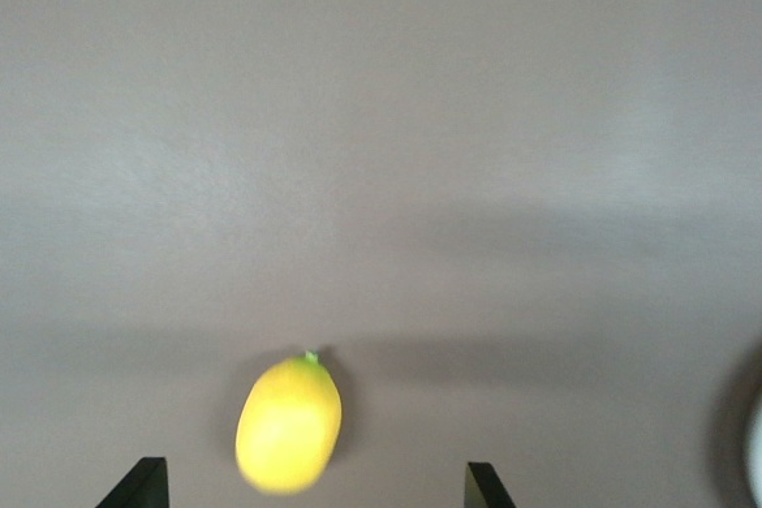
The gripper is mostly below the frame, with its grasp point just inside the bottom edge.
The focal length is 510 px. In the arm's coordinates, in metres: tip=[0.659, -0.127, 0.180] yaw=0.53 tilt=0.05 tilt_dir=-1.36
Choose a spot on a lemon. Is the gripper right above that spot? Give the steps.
Lemon: at (291, 423)
Spot straight below the gripper: (338, 350)
Gap right in the image ≈ -0.027 m
Gap up in the image ≈ -0.032 m
Image right, in the arm's axes = (cos(yaw), sin(yaw)) = (cos(0.53), sin(0.53)) = (0.863, 0.506)
Image up, in the arm's axes = (-sin(yaw), cos(yaw)) = (-0.506, 0.863)
Move = gap right × image right + gap up × image up = -0.027 × (0.863, 0.506) + (-0.032) × (-0.506, 0.863) = (-0.007, -0.041) m
Goal = tip + move = (0.659, -0.127) + (-0.007, -0.041) = (0.652, -0.168) m
Distance to move = √((-0.007)² + (-0.041)²) = 0.042 m
Lined up (within 0.02 m)? 0.042 ≥ 0.02, so no
